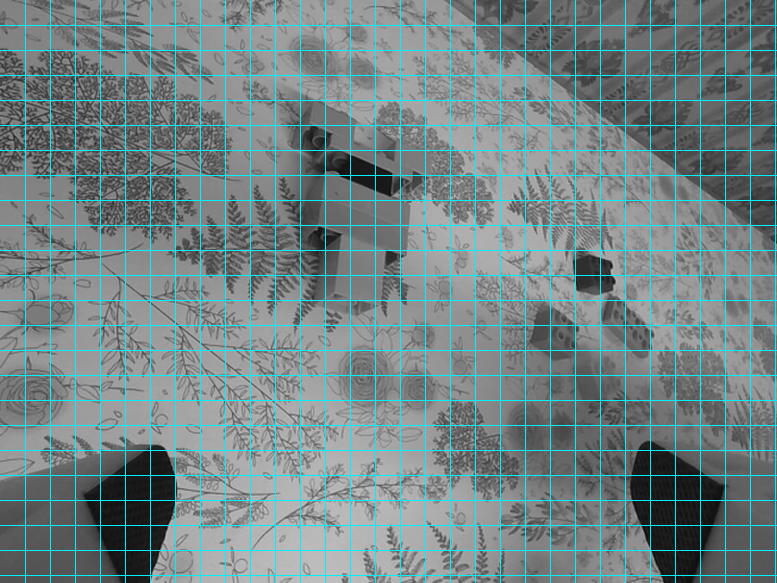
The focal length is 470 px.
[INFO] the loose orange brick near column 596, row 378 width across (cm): 4
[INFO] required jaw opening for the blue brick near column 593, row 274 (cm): 4
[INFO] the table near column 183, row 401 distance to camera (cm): 24
